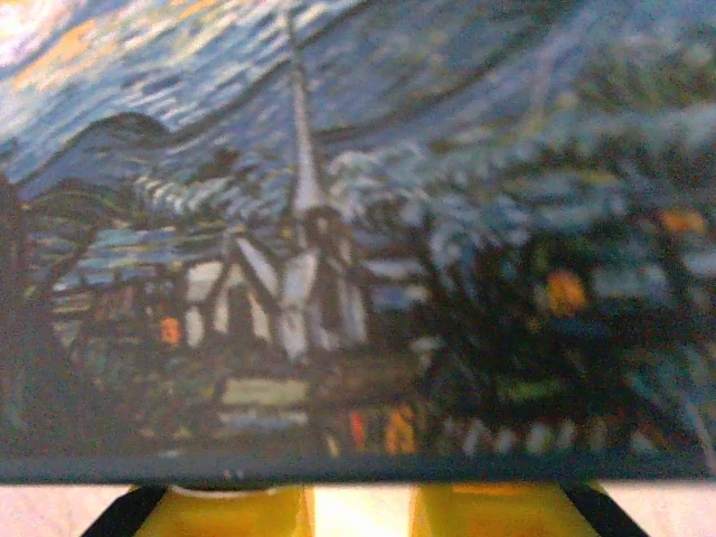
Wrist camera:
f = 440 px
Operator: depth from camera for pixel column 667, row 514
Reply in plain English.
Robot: Roughly 4.5 in from the viewpoint.
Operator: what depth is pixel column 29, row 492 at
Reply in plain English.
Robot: I'd say 6.5 in.
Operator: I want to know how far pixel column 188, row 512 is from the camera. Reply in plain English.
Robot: Approximately 2.2 in.
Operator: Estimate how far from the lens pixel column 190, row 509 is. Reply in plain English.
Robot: 2.3 in from the camera.
